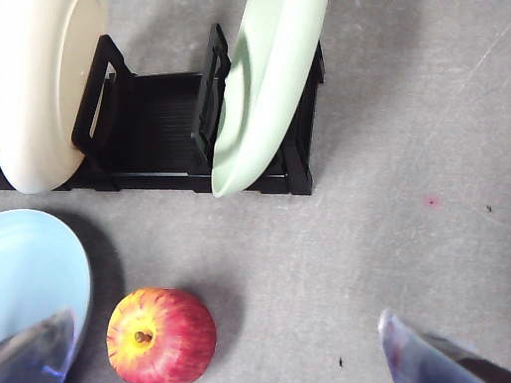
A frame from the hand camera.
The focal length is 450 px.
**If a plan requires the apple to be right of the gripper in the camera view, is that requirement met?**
no

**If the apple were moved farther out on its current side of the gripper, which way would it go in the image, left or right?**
left

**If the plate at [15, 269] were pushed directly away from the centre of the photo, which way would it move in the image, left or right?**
left

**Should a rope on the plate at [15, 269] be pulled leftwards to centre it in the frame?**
no

